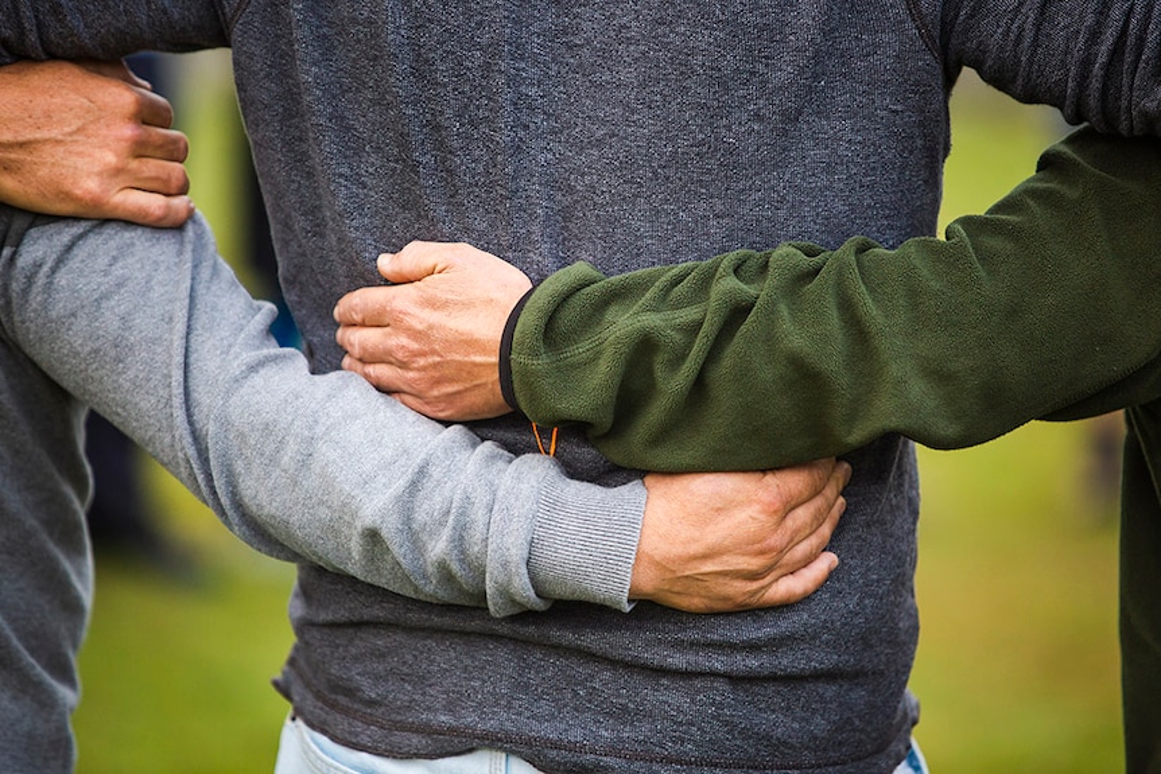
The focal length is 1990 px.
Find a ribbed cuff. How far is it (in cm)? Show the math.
Position in the image: (587, 543)
Edge pixels: (566, 598), (608, 489)
Size in pixels = √((608 - 566)² + (598 - 489)²) = 117 px
Physical size ≈ 7.1 cm
Depth = focal length · physical size / size in pixels = 1990 · 7.1 / 117 = 120.8 cm
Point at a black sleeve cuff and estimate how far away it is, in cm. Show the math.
Position in the image: (508, 352)
Edge pixels: (508, 407), (534, 286)
Size in pixels = √((534 - 508)² + (407 - 286)²) = 124 px
Physical size ≈ 7.6 cm
Depth = focal length · physical size / size in pixels = 1990 · 7.6 / 124 = 122.0 cm
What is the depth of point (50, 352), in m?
1.30
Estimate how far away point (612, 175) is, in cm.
124.5
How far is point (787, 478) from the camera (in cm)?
123.5
